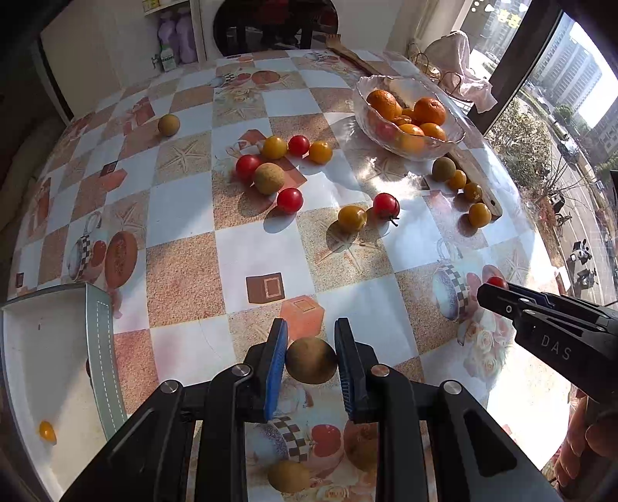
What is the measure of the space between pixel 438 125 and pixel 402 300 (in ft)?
0.677

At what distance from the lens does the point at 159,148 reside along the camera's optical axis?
20.2 centimetres

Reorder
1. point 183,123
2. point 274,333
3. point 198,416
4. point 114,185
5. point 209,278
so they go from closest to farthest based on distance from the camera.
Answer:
point 198,416 < point 274,333 < point 209,278 < point 114,185 < point 183,123

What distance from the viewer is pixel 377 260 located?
0.179 meters

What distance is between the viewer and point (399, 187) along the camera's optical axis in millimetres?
208

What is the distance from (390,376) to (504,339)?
18.6cm

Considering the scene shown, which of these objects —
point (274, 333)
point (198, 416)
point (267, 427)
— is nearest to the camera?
point (198, 416)

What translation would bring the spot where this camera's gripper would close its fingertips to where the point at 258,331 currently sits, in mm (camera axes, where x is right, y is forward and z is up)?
(-35, 22, -11)

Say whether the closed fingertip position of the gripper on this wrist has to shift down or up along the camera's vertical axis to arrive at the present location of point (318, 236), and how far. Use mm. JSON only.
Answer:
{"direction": "up", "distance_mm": 55}

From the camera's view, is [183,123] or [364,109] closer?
[364,109]

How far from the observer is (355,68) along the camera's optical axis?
301 millimetres

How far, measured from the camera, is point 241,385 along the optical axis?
7.1cm

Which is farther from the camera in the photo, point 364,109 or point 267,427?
point 364,109

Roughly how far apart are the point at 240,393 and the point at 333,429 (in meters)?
0.102

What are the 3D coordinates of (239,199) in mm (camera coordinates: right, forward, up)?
(-59, 186, 53)

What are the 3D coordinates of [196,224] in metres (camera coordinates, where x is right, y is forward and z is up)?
(-0.092, 0.175, 0.031)

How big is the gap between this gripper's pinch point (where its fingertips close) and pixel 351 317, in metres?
0.042

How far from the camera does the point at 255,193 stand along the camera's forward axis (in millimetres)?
190

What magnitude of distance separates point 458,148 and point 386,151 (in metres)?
0.110

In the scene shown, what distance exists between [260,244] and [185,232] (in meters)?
0.063

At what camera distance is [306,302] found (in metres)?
0.163

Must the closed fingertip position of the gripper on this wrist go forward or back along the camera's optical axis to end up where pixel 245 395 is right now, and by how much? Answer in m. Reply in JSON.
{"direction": "back", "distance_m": 0.061}

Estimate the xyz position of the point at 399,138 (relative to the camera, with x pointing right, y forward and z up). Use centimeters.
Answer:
(8.0, 18.4, 11.4)

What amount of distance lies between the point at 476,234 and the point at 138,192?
1.121ft

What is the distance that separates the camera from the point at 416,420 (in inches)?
2.06

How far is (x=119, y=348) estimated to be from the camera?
133mm
